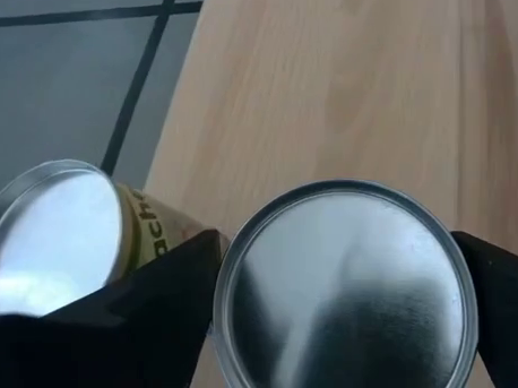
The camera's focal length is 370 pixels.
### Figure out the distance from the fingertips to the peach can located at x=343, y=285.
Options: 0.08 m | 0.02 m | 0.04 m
0.02 m

